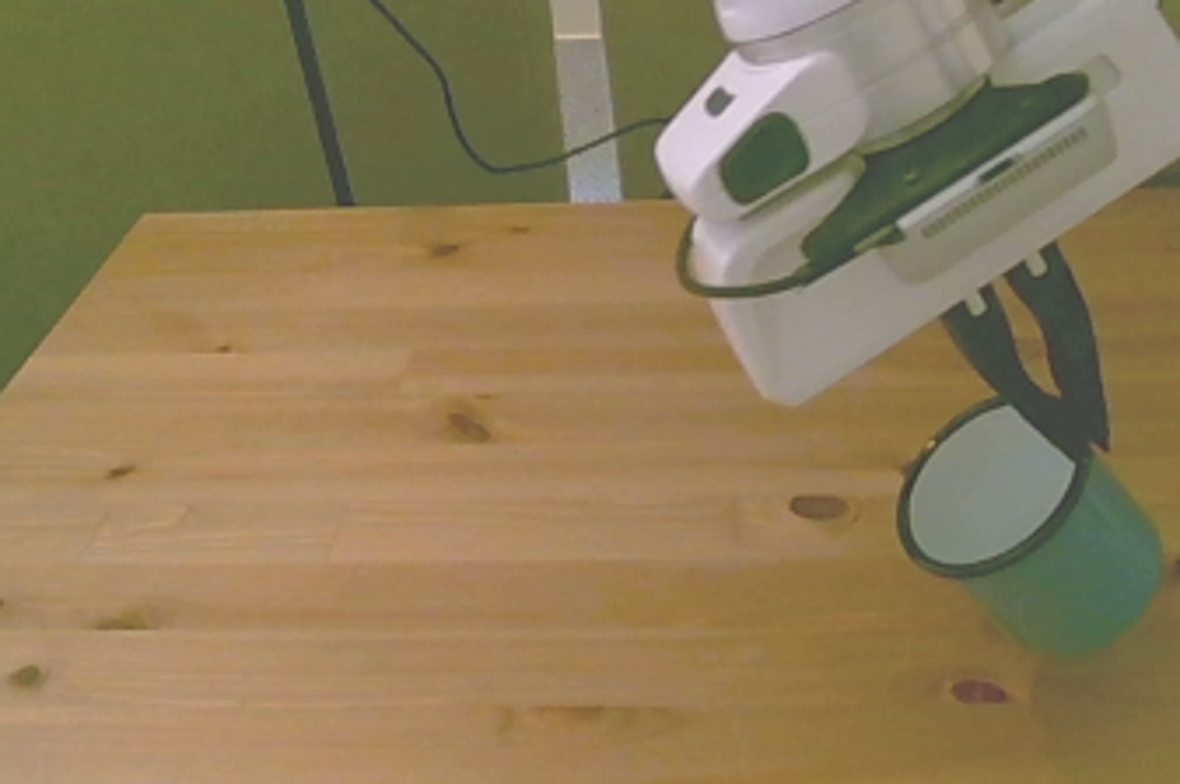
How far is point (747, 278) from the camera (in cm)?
48.1
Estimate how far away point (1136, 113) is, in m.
0.501
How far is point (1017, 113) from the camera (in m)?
0.492
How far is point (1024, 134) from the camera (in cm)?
49.5
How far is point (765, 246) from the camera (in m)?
0.481
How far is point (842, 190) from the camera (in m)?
0.474
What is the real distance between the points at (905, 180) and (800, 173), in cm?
4.9
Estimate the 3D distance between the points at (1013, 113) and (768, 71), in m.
0.095
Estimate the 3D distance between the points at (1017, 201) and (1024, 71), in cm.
4.8
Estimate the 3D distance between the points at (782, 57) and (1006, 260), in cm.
12.6
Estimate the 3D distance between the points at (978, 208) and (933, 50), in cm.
7.4
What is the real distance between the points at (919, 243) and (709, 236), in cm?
7.7
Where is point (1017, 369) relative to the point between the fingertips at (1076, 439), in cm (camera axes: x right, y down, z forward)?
-3.1, -3.0, -3.2
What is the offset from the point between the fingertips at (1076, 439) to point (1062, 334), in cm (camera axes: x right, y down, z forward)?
-1.3, -4.4, -3.2
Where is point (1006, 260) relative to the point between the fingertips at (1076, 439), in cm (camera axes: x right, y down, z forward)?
-3.8, -7.2, -4.9
